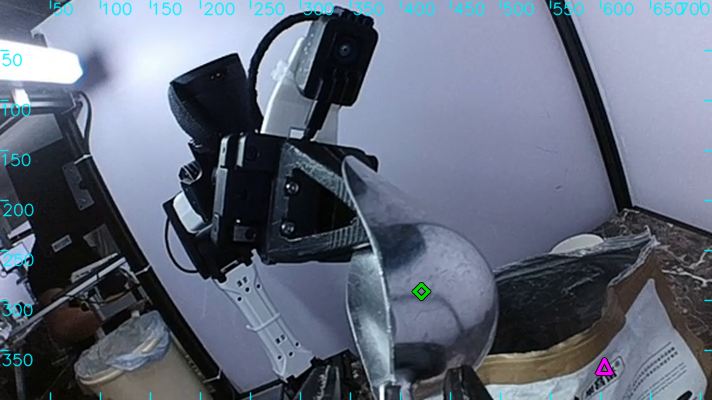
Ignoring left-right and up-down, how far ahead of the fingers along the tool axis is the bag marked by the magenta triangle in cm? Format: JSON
{"estimate_cm": 10.2}
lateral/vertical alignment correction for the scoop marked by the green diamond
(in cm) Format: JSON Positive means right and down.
{"right_cm": 0.8, "down_cm": -1.2}
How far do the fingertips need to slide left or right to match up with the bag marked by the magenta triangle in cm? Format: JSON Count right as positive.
{"right_cm": 14.4}
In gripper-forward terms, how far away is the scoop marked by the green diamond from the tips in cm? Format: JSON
{"estimate_cm": 2.1}
